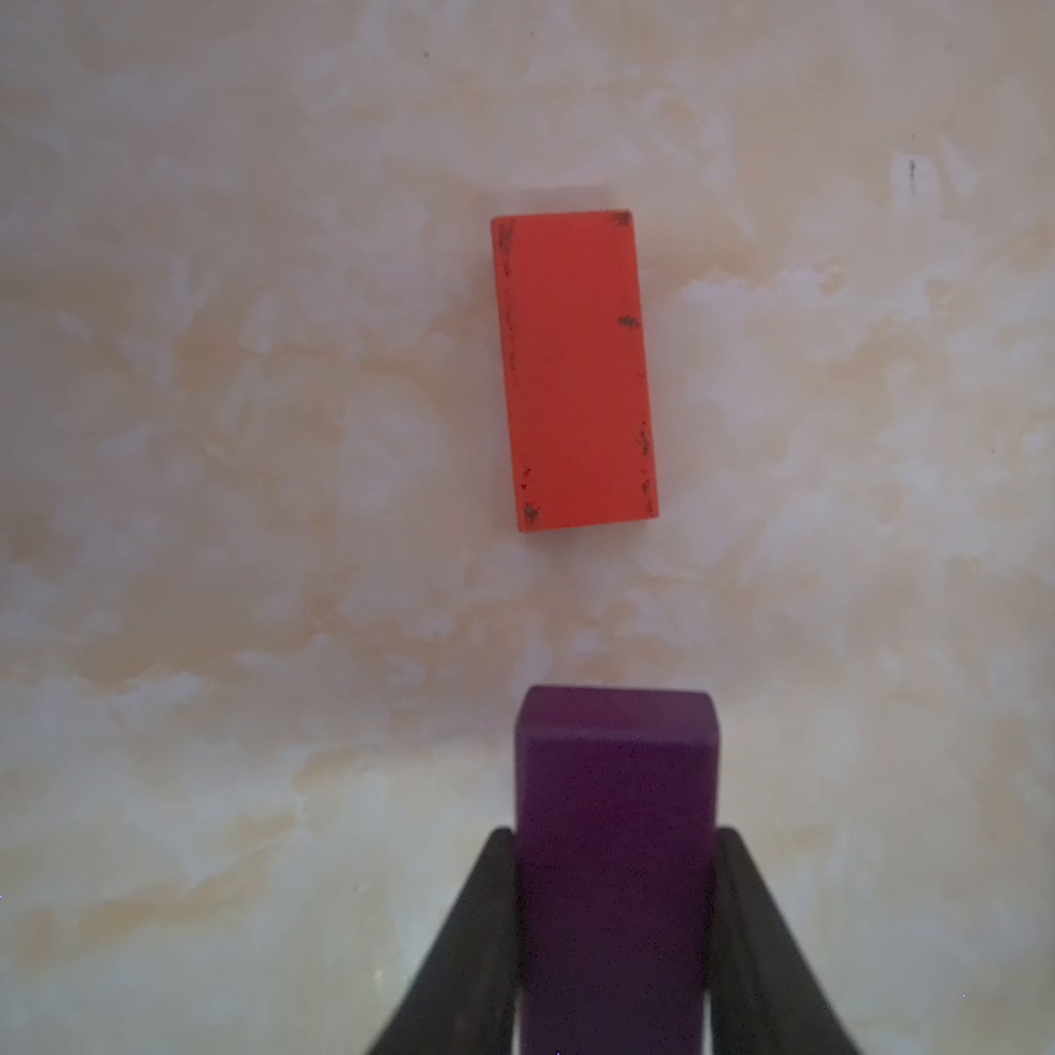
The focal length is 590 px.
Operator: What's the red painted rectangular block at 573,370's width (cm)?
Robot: ~2.9 centimeters.
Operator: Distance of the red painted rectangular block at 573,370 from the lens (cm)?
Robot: ~12.2 centimeters.
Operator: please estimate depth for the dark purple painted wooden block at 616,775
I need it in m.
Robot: ~0.081 meters.
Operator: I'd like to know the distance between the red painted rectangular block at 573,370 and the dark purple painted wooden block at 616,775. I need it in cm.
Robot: ~7.5 centimeters.
